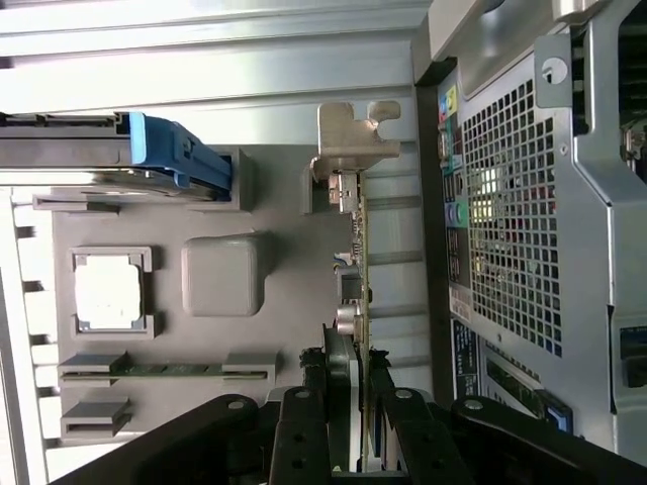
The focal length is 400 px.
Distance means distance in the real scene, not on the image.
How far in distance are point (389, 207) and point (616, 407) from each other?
0.614 feet

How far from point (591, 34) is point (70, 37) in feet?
1.041

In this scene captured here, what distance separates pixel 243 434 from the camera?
9.7 centimetres

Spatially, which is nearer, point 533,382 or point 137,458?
point 137,458

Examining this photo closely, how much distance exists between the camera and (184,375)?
0.265 m

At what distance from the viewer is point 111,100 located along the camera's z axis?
0.283m

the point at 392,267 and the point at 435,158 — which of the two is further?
the point at 392,267

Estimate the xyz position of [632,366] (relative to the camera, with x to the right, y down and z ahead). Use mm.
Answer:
(99, 38, 126)

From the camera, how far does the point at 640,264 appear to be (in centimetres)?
12.3

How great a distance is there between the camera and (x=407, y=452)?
79mm

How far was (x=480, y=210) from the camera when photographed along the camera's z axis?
218 mm

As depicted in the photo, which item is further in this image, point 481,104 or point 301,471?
point 481,104

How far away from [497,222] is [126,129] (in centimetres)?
16.8

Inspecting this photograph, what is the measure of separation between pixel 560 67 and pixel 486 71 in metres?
0.074

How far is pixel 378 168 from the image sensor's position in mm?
288

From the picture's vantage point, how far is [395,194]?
0.289 m

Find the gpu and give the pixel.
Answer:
(357, 263)

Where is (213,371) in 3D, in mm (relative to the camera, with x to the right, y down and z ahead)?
(-74, 84, 271)
